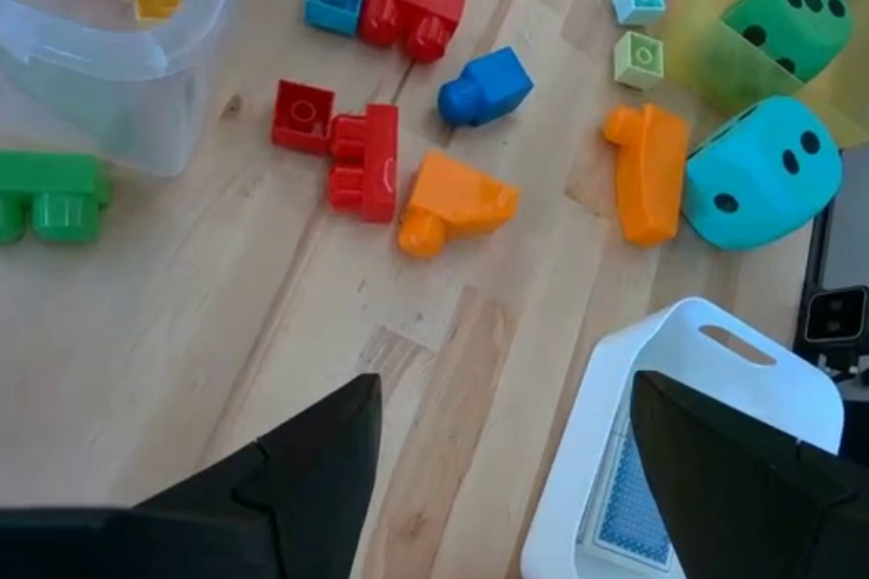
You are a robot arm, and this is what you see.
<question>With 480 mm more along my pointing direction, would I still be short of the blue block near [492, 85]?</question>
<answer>No.</answer>
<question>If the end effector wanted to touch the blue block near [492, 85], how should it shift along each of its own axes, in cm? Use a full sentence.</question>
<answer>In the end effector's own frame, reaching the blue block near [492, 85] takes a move of 0.9 cm right, 6.6 cm up and 27.6 cm forward.</answer>
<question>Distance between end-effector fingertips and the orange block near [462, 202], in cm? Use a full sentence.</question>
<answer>Measured at the fingertips, my distance to the orange block near [462, 202] is 22.7 cm.</answer>
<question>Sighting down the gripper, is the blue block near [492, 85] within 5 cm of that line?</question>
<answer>No.</answer>
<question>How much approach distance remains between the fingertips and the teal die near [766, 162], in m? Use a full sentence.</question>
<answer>The gripper's remaining advance to be level with the teal die near [766, 162] is 0.265 m.</answer>
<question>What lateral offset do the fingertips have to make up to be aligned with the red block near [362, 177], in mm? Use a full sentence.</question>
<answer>I need to move sideways to line up with the red block near [362, 177], and the move is 67 mm left.</answer>
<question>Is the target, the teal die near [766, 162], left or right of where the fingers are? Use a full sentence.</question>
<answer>The teal die near [766, 162] is positioned to the gripper's right.</answer>
